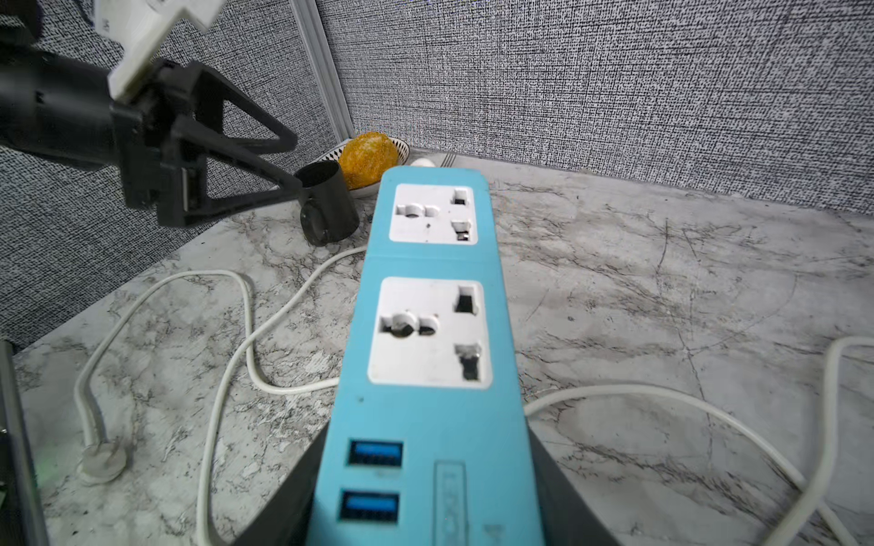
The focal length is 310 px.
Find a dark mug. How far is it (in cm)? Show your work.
Pixel: (329, 217)
Edge pixels: (301, 210), (348, 194)
Size in the image = sqrt((348 - 301)**2 + (210 - 194)**2) = 50 px
Physical size ~ 7.9 cm
Distance from the camera = focal length * physical size / size in the image = 310 * 7.9 / 50 = 49.0 cm
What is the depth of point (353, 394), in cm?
7.9
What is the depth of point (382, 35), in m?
0.649
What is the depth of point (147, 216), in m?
0.602
